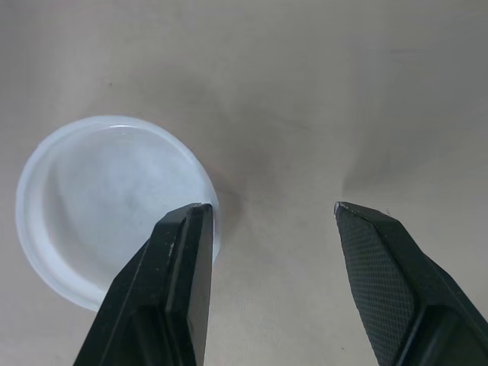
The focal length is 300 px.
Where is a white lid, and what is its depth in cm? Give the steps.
Position in the image: (102, 179)
Endpoints: (21, 243), (200, 166)
Size in pixels = √((200 − 21)² + (243 − 166)²) = 195 px
Actual size ≈ 6.2 cm
Distance from the camera = focal length × actual size ÷ size in pixels = 300 × 6.2 ÷ 195 = 9.5 cm
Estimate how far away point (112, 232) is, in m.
0.104
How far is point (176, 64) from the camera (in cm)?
9.9
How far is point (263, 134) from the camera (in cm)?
10.3
